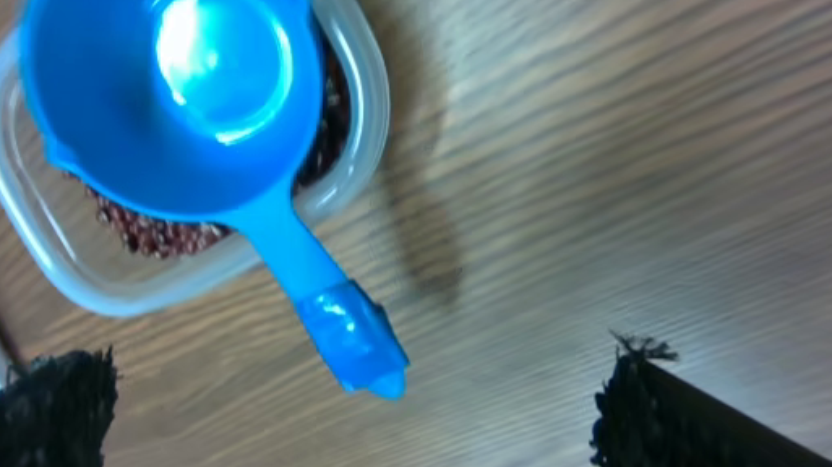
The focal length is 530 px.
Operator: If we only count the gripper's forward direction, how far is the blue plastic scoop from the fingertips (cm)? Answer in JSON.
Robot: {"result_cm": 10.0}
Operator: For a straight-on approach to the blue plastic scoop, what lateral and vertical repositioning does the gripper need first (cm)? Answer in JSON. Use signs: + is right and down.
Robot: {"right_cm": -6.3, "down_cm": -4.2}
